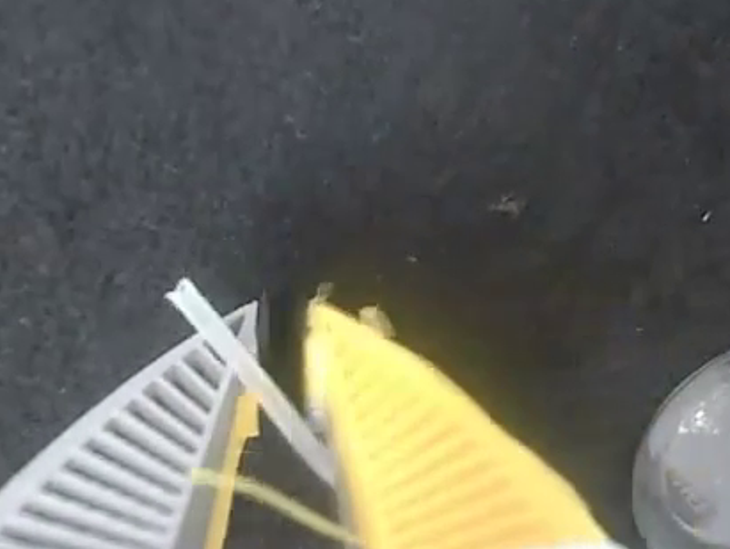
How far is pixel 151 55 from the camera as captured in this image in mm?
103

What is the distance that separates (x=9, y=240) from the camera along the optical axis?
4.42 inches

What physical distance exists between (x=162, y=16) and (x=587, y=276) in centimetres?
7.1

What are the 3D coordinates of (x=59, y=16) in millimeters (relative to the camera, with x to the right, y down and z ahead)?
(-39, -33, 101)

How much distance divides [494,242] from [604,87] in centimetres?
2.7

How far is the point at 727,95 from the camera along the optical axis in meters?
0.114

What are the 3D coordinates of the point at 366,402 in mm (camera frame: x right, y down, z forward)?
(0, 17, 108)

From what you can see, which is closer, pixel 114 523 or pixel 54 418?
pixel 114 523

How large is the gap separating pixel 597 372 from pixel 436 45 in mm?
57

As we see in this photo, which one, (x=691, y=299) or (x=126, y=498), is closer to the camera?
(x=126, y=498)

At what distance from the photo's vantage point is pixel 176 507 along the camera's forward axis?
92mm

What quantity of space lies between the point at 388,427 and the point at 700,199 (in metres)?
0.057

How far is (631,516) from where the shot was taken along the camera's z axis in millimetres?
136

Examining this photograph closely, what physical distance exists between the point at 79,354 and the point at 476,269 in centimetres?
6.0

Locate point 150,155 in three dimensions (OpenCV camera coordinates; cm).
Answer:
(-3.0, -1.6, 11.0)

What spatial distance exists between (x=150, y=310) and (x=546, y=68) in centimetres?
6.6

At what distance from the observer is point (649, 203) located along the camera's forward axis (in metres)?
0.118

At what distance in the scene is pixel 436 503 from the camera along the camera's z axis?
9.3cm

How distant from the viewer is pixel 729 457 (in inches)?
4.97

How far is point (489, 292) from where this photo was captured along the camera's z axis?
12.1cm

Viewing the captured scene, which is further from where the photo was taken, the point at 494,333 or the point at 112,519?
the point at 494,333
